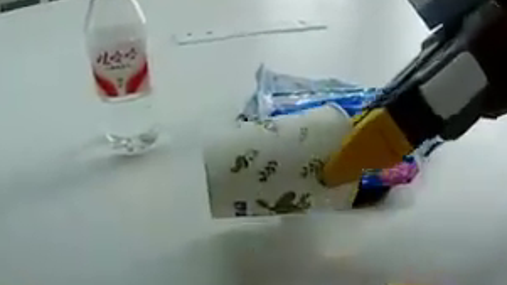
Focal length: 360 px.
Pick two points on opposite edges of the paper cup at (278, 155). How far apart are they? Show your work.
Physical span: about 5.3 cm
Edges: (275, 118), (283, 213)
Span in pixels = sqrt((283 - 275)^2 + (213 - 118)^2) = 95 px
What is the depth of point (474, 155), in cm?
31.0
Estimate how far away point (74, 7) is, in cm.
85.6
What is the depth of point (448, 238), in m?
0.229
